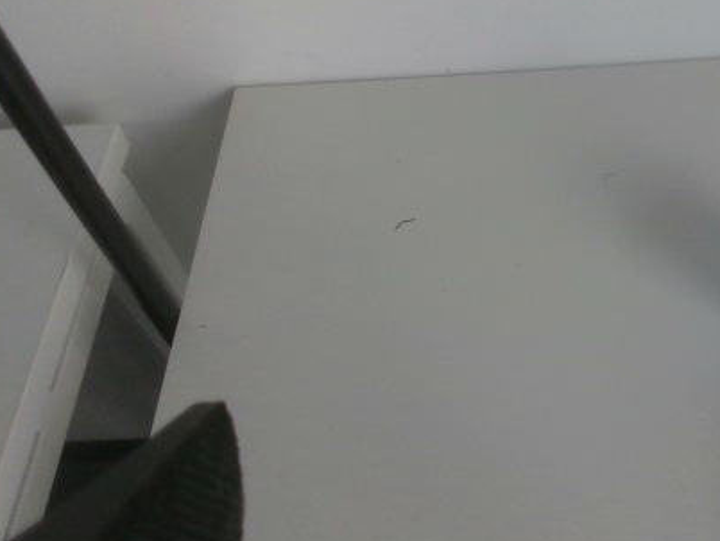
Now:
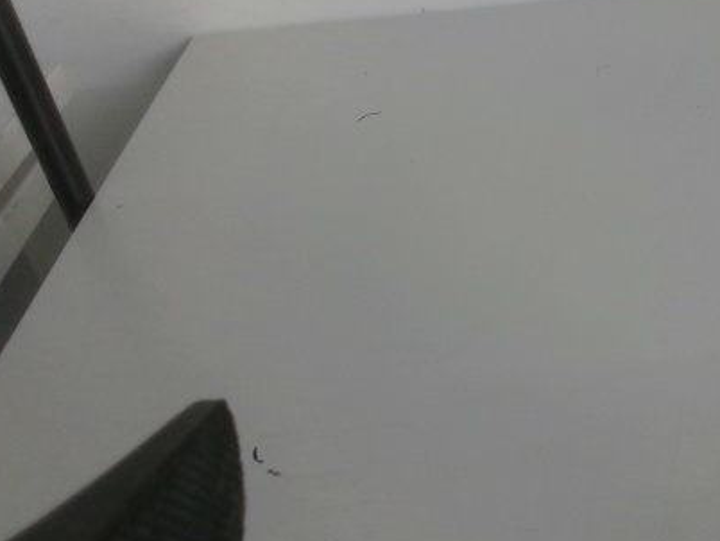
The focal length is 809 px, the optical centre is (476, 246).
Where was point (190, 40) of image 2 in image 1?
[234, 91]
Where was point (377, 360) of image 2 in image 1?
[430, 531]
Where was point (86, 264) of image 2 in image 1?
[189, 399]
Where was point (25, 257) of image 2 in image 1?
[111, 313]
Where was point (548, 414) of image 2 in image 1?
out of view
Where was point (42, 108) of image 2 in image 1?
[136, 262]
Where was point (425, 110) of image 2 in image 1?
[456, 220]
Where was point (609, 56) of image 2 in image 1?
[620, 157]
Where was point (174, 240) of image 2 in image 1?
[257, 377]
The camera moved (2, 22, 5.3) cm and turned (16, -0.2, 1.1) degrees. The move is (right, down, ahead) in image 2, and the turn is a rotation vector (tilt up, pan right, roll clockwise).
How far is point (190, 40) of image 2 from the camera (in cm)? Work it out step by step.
Same point in image 1: (234, 91)
Lens distortion: small
Without the rotation = (234, 91) rotated by (-16, 0.2, -1.1) degrees = (240, 324)
Parallax in y = 324 - 40 = 284 px
Pixels from centre = 324 - 246 = 78 px
Depth = (focal length · move down - pixels from centre · move ahead) / parallax = (809 · 22 - 78 · 5.3) / 284 = (17798 - 413.4) / 284 = 17384.6 / 284 = 61.2 cm
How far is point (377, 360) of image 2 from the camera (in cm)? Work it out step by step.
Same point in image 1: (430, 531)
Lens distortion: small
Without the rotation = (430, 531) rotated by (-16, 0.2, -1.1) degrees = (435, 822)
Parallax in y = 822 - 360 = 462 px
Pixels from centre = 822 - 246 = 576 px
Depth = (focal length · move down - pixels from centre · move ahead) / parallax = (809 · 22 - 576 · 5.3) / 462 = (17798 - 3052.8) / 462 = 14745.2 / 462 = 31.9 cm
